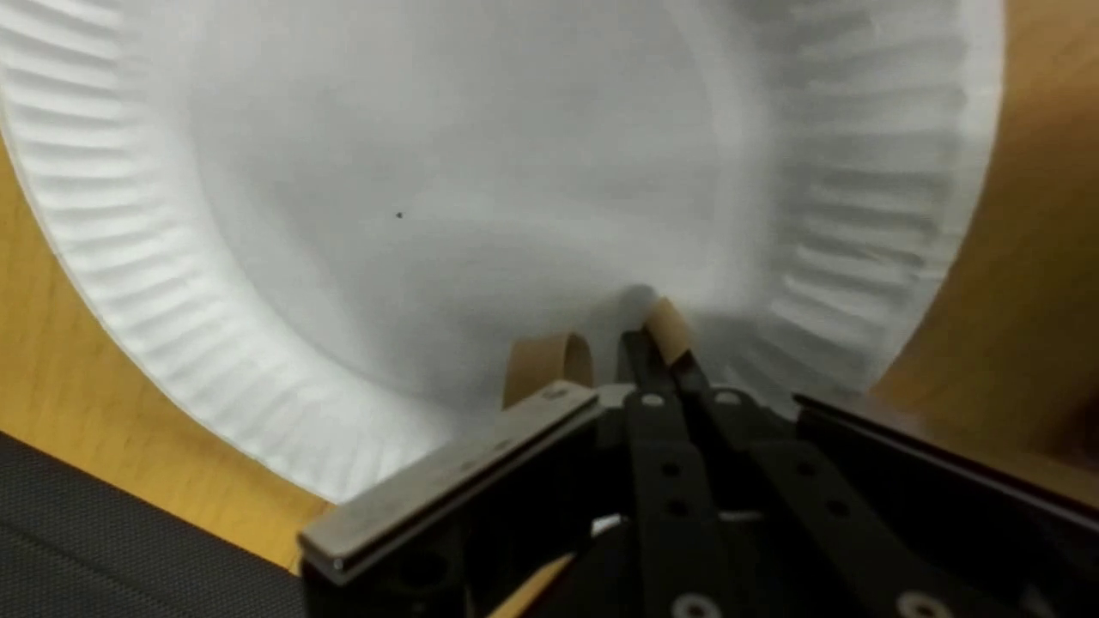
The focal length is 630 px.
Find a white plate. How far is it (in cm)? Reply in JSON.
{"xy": [361, 154], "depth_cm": 16.1}
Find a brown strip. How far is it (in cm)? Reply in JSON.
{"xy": [669, 328], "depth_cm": 15.7}
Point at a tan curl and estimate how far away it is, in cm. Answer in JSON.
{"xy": [534, 366], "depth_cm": 14.9}
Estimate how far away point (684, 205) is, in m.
0.157
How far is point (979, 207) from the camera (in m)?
0.138
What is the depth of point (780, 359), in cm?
16.3
